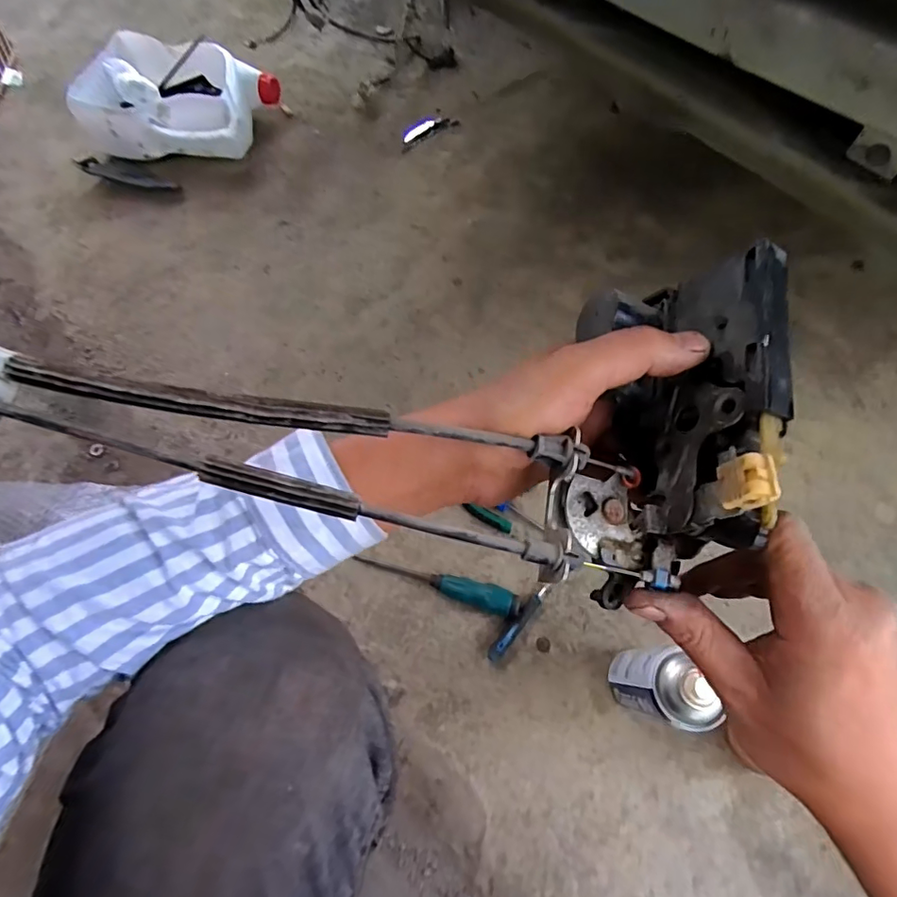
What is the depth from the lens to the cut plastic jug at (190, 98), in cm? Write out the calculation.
Edges: (75, 78), (278, 105)
Actual span parallel to the image plane: about 34.6 cm
Apparent span = sqrt((278 - 75)^2 + (105 - 78)^2) = 205 px
Focal length: about 530 px
Depth = focal length * actual span / apparent span = 530 * 34.6 / 205 = 89.5 cm
